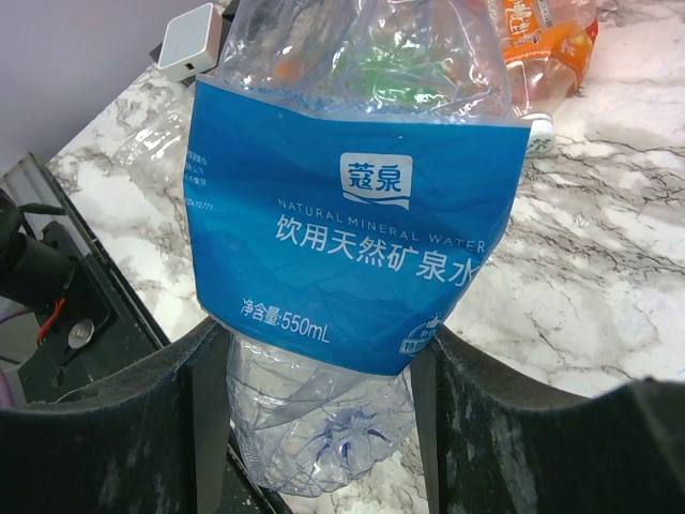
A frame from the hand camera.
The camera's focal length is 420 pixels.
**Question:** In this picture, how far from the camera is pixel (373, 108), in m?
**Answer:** Roughly 0.093 metres

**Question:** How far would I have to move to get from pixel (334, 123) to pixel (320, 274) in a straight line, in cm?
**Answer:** Roughly 3.4 centimetres

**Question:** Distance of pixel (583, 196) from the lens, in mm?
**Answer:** Roughly 297 millimetres

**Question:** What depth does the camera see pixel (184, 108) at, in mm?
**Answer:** Roughly 519 millimetres

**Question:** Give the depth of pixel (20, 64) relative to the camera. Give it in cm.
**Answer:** Roughly 55.5 centimetres

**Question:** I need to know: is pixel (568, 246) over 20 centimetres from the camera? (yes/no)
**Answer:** Yes

